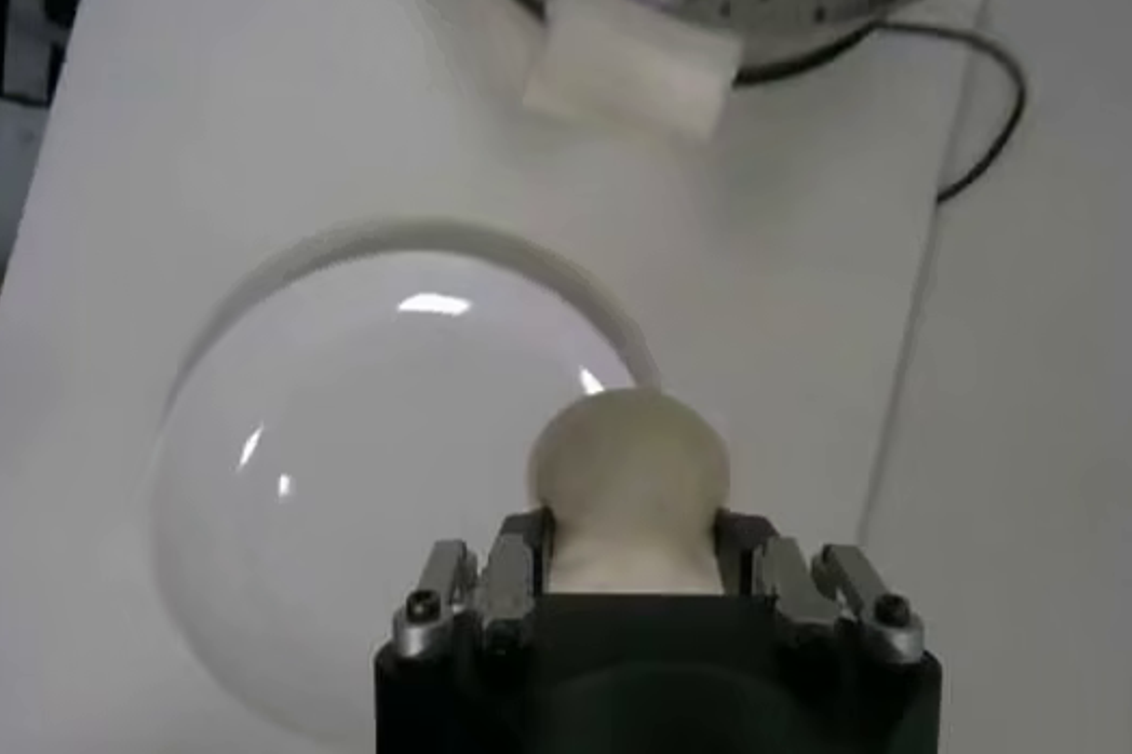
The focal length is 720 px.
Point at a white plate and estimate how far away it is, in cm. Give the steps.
Pixel: (392, 357)
Endpoints: (196, 651), (517, 243)
Apparent span = √((517 − 196)² + (651 − 243)²) = 519 px
True span ≈ 31.3 cm
Distance = focal length × true span ÷ apparent span = 720 × 31.3 ÷ 519 = 43.4 cm
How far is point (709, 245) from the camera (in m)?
0.51
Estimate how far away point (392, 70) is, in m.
0.46
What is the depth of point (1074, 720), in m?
0.58
